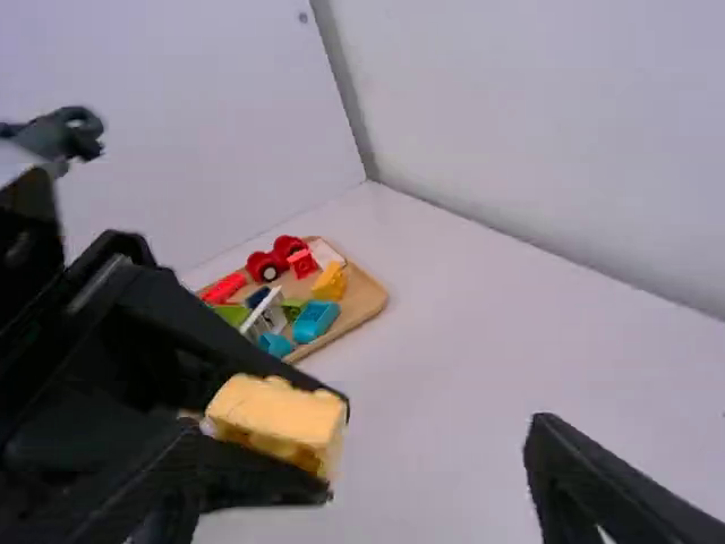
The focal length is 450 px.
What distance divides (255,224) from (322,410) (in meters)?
0.74

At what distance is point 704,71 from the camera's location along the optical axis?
32.0cm

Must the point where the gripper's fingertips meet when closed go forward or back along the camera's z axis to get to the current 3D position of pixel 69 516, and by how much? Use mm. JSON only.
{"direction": "back", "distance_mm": 38}

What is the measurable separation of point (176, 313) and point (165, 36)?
2.210 ft

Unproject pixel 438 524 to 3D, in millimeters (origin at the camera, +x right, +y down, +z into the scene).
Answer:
(52, 170, 303)

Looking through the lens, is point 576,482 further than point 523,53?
No

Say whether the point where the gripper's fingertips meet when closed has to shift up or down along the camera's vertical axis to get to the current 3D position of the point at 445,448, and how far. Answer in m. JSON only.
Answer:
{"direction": "down", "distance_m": 0.100}

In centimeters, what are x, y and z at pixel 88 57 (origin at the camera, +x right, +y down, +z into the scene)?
(-39.1, -31.2, 62.4)

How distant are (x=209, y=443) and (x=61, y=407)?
5.6cm

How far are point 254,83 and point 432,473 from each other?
660 millimetres

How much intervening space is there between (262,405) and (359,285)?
45.9 cm

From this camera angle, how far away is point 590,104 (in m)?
0.41

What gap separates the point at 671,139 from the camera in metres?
0.36

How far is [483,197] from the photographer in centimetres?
63.1

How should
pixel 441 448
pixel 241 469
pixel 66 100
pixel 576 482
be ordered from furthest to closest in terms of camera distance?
pixel 66 100
pixel 441 448
pixel 241 469
pixel 576 482

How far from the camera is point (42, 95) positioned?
2.025ft

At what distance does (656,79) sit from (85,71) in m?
0.70

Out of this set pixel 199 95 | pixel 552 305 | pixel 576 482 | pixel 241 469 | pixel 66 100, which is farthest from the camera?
pixel 199 95

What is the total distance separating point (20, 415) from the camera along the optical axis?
115mm

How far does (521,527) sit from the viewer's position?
285 mm

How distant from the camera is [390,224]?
0.70 metres

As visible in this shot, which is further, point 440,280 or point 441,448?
point 440,280

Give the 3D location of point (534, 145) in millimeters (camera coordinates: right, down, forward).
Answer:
(192, -148, 499)

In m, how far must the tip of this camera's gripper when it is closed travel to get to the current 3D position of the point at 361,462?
0.29

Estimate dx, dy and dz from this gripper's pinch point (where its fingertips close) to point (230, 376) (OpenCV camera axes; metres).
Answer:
(-0.043, -0.003, 0.046)

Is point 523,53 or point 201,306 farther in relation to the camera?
point 523,53

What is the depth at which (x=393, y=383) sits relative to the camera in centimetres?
42.4
